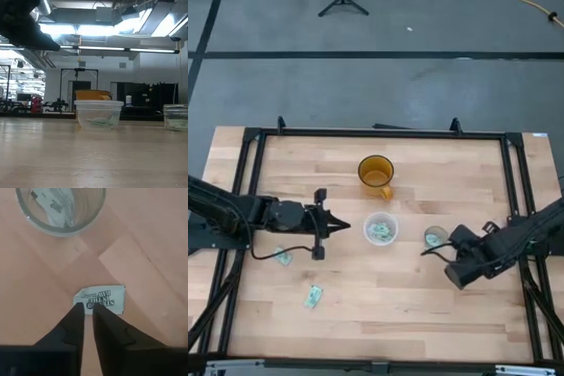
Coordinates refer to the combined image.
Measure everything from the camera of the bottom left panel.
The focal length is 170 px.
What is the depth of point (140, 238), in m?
0.189
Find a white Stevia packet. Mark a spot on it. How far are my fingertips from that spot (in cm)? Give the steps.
Where the fingertips would meet: at (87, 310), depth: about 10.9 cm
White Stevia packet: at (99, 300), depth: about 18.7 cm
Ahead = object depth - fingertip depth = 18.7 - 10.9 = 7.8 cm
Right of the fingertips: about 2.0 cm
Down from the fingertips: about 0.1 cm
Total distance = sqrt(ahead^2 + right^2 + down^2) = sqrt(7.8^2 + 2.0^2 + 0.1^2) = 8.1 cm
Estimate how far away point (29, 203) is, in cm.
17.0
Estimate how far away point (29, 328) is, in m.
0.183
